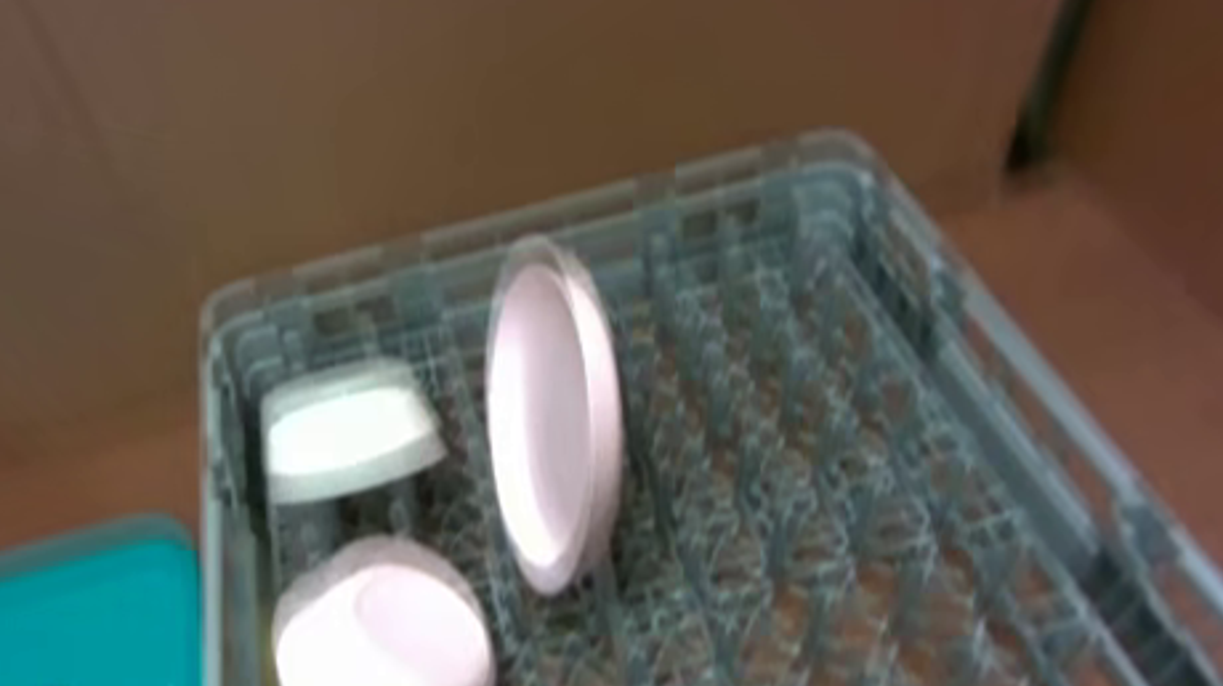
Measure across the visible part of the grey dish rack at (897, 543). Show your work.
True size ≈ 51.2 cm
Edges: (203, 525), (1171, 518)
Size in pixels = √((1171 - 203)² + (525 - 518)²) = 968 px
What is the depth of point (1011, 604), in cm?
48.4
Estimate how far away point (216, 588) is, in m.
0.484
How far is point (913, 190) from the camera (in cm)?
70.0
